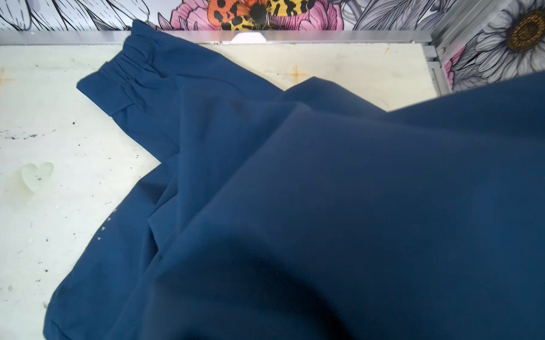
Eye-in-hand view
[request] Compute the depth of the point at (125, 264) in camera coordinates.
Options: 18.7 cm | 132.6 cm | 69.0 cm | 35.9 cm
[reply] 18.7 cm
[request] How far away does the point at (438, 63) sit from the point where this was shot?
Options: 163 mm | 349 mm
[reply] 349 mm
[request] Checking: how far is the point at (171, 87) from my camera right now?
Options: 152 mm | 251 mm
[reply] 251 mm
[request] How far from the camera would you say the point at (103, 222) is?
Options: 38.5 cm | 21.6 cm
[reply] 21.6 cm
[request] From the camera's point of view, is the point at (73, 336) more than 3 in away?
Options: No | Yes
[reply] Yes
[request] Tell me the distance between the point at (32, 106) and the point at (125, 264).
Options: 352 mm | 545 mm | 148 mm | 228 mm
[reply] 228 mm
